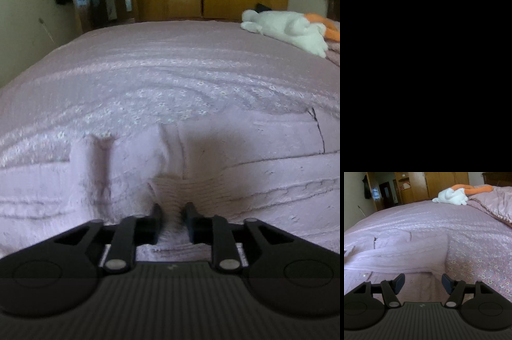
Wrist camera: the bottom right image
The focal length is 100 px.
[request] For my depth test, please say which of the pink floral cover seen at (487, 252) and point (365, 187) is the farther object.
a. the pink floral cover seen at (487, 252) b. point (365, 187)
[reply] b
[request] How far does the sweater seen at (418, 244) sit from the pink floral cover seen at (487, 252)?
a. 22.6cm b. 32.6cm
[reply] a
[request] What's the camera's distance to the sweater seen at (418, 244)?
a. 7.7cm b. 15.7cm c. 3.7cm d. 32.0cm
[reply] d
[request] depth from camera for point (354, 210)
a. 267.8cm b. 181.3cm
[reply] b
[request] Looking at this photo, what's the depth of point (371, 190)?
a. 132.2cm b. 203.1cm
[reply] b
[request] What's the camera depth reading for point (460, 270)?
a. 8.1cm b. 21.5cm c. 13.2cm
[reply] b
[request] What's the camera-distance offset of point (443, 247) beyond point (478, 280)?
a. 9.9cm b. 5.4cm c. 3.0cm
[reply] a
